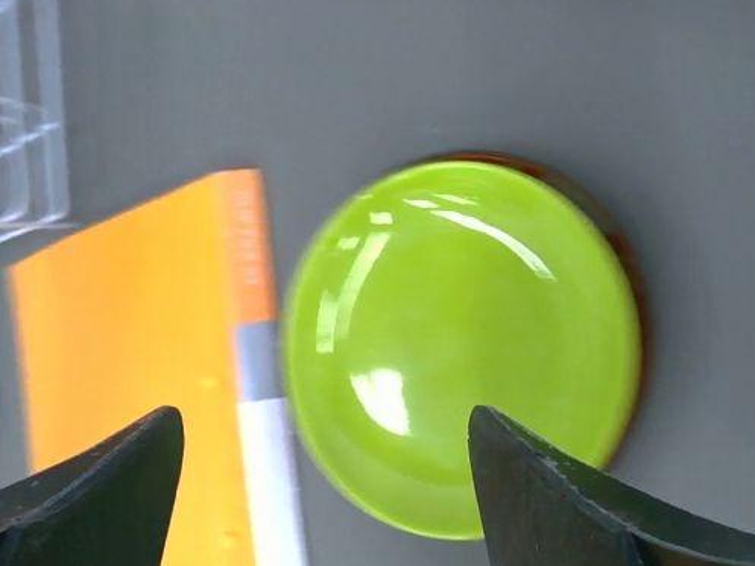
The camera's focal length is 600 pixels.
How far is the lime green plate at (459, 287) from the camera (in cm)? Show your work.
Real span ≈ 15.2 cm
Opposite edges: (299, 433), (613, 253)
Span in the image = √((613 − 299)² + (433 − 253)²) = 362 px
Distance = focal length × real span ÷ span in the image = 600 × 15.2 ÷ 362 = 25.2 cm
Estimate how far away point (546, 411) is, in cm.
22.6
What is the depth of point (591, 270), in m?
0.207
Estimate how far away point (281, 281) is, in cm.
32.0
